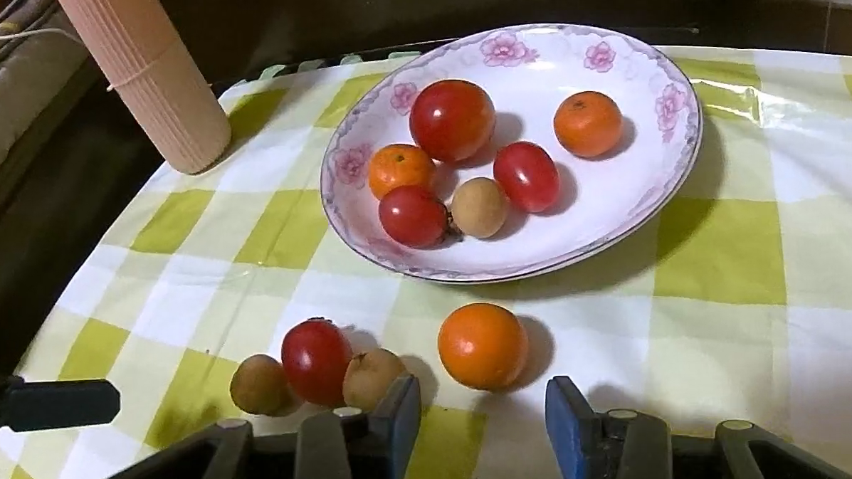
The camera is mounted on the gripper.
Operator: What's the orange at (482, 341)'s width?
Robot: Around 3.3 centimeters.
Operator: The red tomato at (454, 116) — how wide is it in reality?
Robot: Around 4.1 centimeters.
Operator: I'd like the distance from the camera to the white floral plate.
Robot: Around 29.8 centimeters.
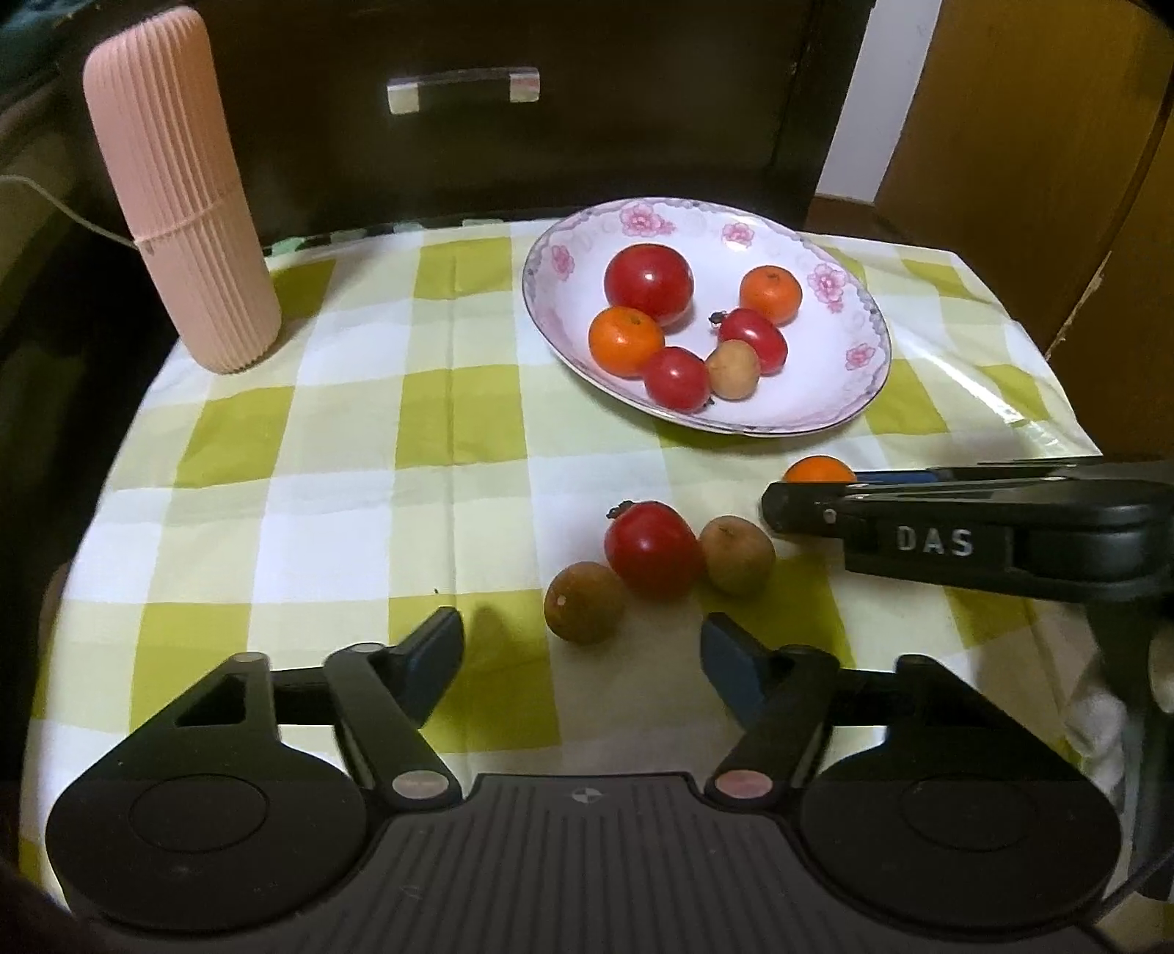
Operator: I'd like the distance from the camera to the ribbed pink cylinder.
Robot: Around 15.4 centimeters.
